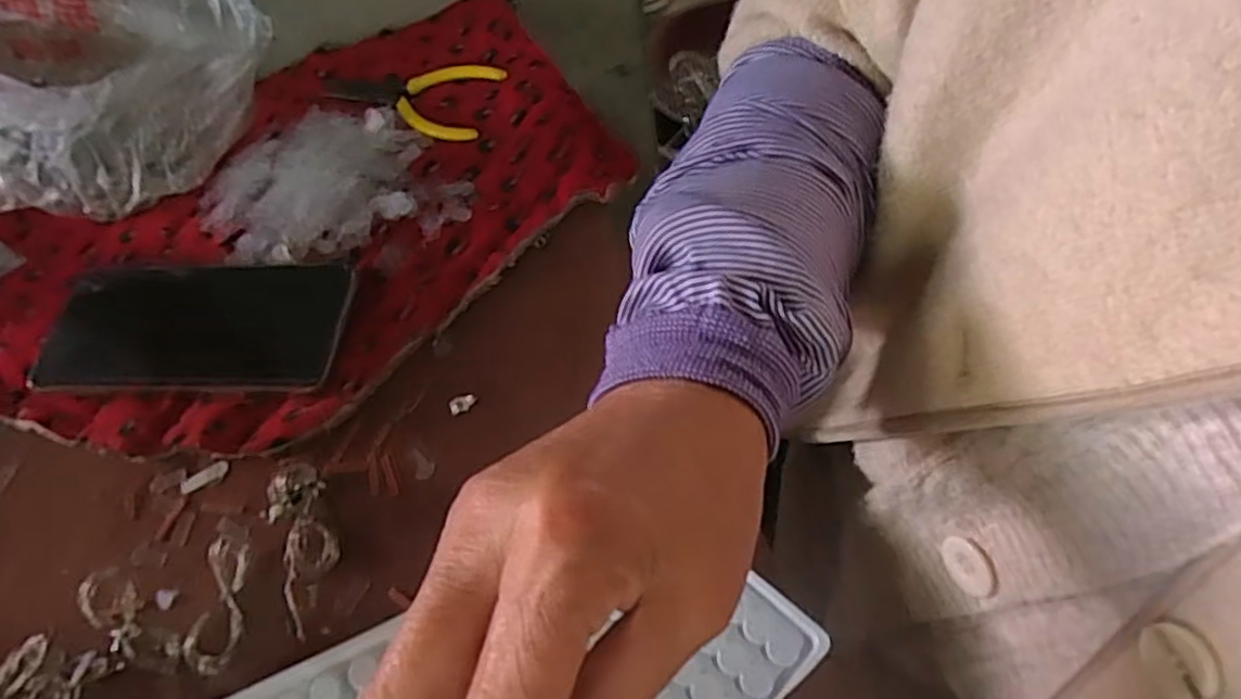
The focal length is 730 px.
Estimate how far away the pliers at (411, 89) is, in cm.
47.1
